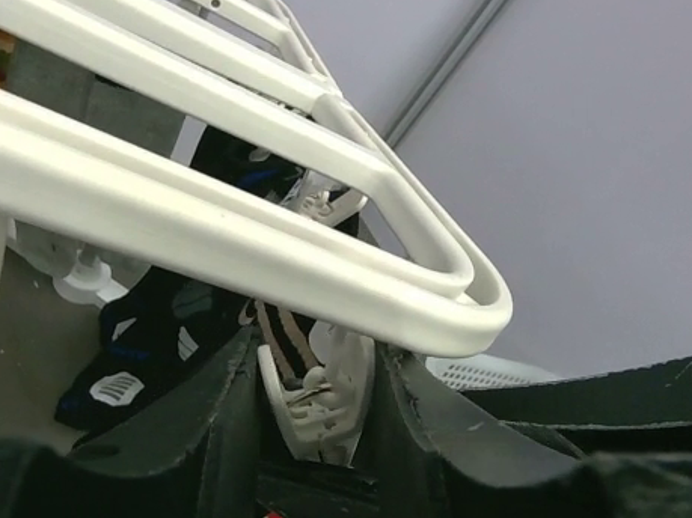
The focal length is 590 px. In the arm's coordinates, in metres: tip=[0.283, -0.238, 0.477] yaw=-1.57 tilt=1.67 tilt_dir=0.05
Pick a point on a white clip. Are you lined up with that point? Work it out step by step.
White clip: pixel (314, 407)
Spot straight below the gripper: (317, 340)
Error right in the image ≈ 0.000 m
Error up in the image ≈ -0.018 m
Image right, in the arm's axes = (cos(yaw), sin(yaw)) = (cos(-1.57), sin(-1.57)) = (0.001, -1.000)
Image up, in the arm's axes = (-sin(yaw), cos(yaw)) = (1.000, 0.001)
Move = error right × image right + error up × image up = 0.000 × (0.001, -1.000) + (-0.018) × (1.000, 0.001) = (-0.018, 0.000) m
New position = tip + move = (0.283, -0.238) + (-0.018, 0.000) = (0.265, -0.238) m
Distance to move = √((-0.018)² + 0.000²) = 0.018 m
Lined up (within 0.02 m)? 0.018 < 0.02, so yes
